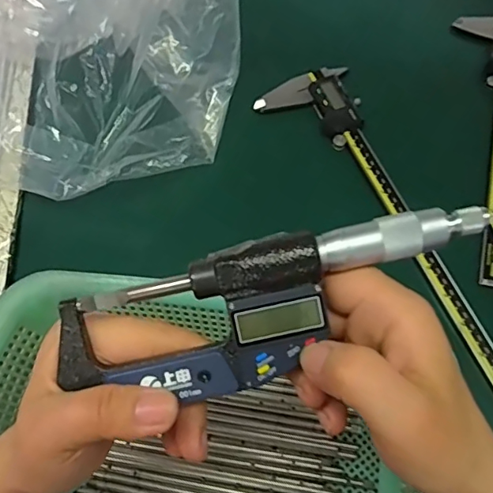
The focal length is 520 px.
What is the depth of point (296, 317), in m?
0.190
